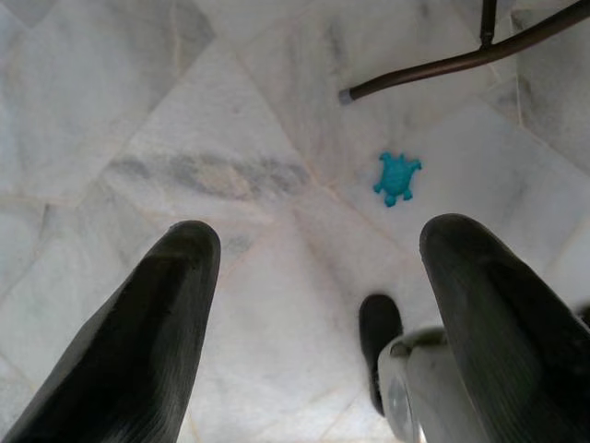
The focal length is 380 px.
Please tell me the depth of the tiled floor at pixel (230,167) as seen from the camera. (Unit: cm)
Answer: 67.9
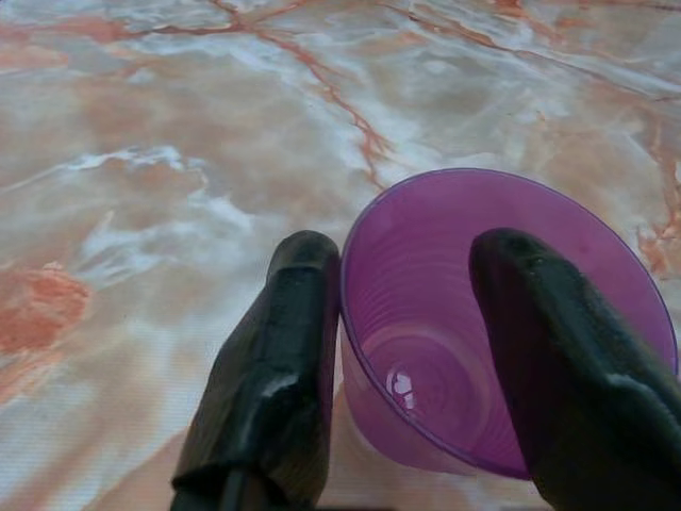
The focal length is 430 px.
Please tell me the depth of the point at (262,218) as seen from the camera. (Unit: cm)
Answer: 22.0
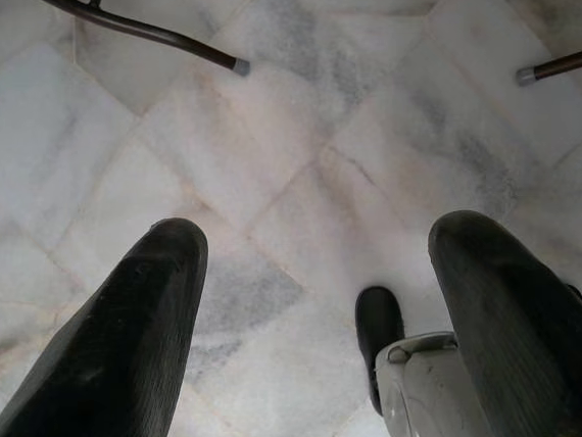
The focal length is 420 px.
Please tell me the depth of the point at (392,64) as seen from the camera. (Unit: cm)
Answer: 66.5
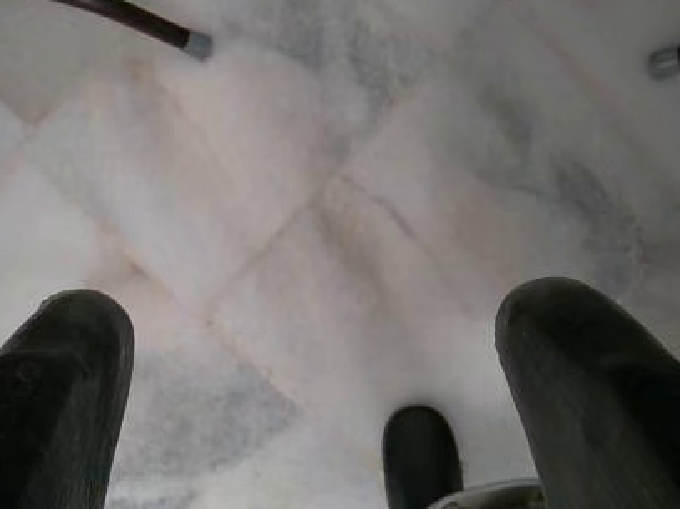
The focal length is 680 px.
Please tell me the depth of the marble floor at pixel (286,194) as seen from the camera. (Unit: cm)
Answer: 67.3
